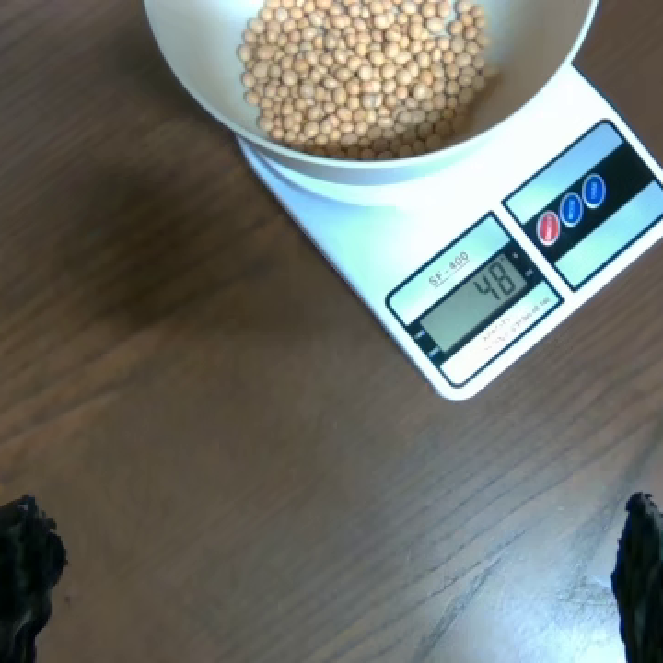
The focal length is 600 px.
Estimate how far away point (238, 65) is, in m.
0.273
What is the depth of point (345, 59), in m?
0.274
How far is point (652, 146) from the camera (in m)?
0.313
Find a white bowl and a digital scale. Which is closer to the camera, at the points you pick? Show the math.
White bowl: pixel (196, 39), depth ≈ 24.7 cm
Digital scale: pixel (474, 249), depth ≈ 28.6 cm
Comparison: 24.7 < 28.6
Closer to the camera: white bowl
